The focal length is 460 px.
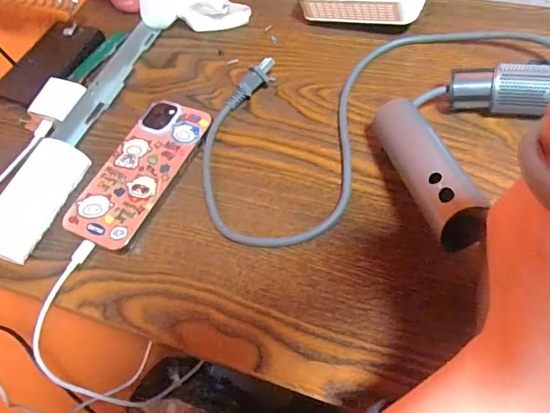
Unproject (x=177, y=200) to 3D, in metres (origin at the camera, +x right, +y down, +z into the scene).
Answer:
(-0.079, -0.005, 0.385)

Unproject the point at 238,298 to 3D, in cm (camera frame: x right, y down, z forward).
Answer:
(-2.5, 6.6, 33.5)

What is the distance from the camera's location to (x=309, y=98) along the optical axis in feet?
1.344

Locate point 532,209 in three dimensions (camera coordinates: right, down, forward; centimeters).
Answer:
(7.9, 0.1, 13.3)

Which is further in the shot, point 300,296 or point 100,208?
point 100,208

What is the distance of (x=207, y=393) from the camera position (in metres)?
0.740

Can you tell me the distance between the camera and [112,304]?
1.172 ft

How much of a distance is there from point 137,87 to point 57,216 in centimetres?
14.9

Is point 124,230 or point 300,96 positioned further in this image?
point 300,96

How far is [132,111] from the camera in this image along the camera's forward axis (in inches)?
17.74

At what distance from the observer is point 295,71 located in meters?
0.429

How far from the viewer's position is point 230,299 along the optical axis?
33.6 centimetres

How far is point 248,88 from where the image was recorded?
16.45 inches

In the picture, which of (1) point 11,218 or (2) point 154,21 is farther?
(2) point 154,21

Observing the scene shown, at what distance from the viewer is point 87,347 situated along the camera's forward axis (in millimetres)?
694

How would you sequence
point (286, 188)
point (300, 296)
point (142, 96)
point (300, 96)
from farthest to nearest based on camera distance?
point (142, 96) > point (300, 96) > point (286, 188) > point (300, 296)

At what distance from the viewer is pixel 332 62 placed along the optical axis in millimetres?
427

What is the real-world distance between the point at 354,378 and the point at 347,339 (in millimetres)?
24

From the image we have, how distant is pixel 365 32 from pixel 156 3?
22.5 cm

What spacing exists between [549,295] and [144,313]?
0.285 metres

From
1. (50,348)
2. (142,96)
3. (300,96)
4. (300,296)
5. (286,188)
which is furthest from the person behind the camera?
(50,348)

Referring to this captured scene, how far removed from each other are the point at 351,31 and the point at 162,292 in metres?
0.297

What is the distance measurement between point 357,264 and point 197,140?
18.0cm
